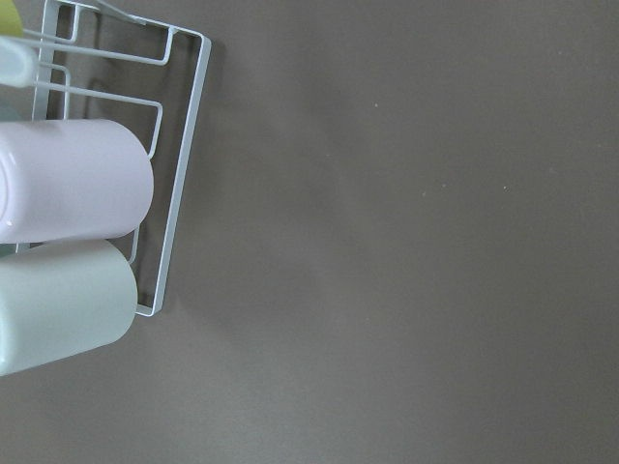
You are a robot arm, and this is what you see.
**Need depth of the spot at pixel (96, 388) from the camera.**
Around 41.0 cm

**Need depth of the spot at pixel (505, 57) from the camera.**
Around 30.5 cm

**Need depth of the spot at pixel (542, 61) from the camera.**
Around 30.1 cm

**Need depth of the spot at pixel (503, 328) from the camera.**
Around 33.6 cm

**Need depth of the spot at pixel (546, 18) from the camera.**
Around 29.6 cm

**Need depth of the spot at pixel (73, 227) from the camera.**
Around 23.7 cm

